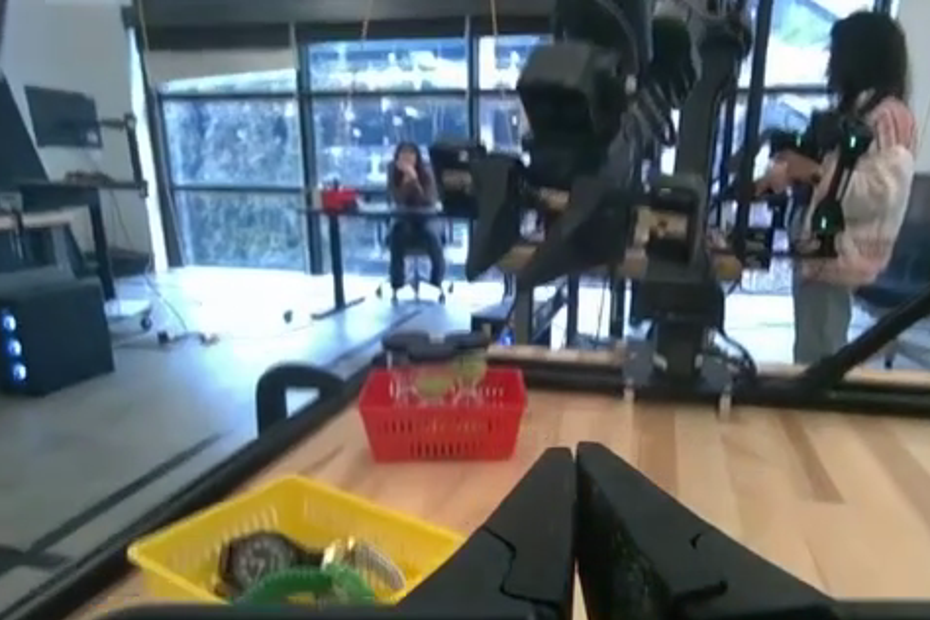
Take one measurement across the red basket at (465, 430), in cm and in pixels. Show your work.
True size ≈ 14.0 cm
Edge pixels: (362, 416), (522, 413)
Size in the image = √((522 − 362)² + (416 − 413)²) = 160 px
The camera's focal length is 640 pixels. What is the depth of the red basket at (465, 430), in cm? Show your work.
Distance = focal length × true size / size in the image = 640 × 14.0 / 160 = 56.0 cm
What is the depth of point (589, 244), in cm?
38.0
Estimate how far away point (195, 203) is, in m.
5.04
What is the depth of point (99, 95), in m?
4.17
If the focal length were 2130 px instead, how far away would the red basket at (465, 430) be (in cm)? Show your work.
Distance = focal length × true size / size in the image = 2130 × 14.0 / 160 = 186.4 cm
